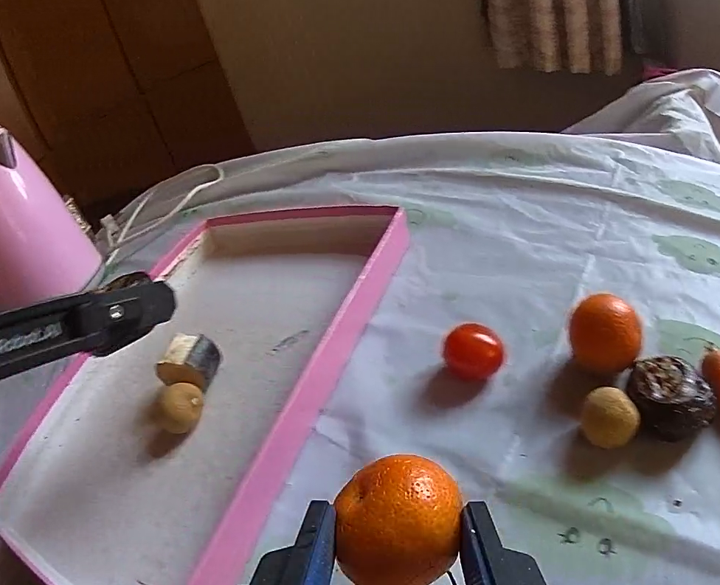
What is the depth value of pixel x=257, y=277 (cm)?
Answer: It's about 33.6 cm away.
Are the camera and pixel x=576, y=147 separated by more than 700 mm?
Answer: no
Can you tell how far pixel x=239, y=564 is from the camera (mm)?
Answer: About 154 mm.
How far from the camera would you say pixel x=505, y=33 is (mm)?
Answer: Somewhere near 912 mm.
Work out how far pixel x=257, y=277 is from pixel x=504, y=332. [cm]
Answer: approx 18.7 cm
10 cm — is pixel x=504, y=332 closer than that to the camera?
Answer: no
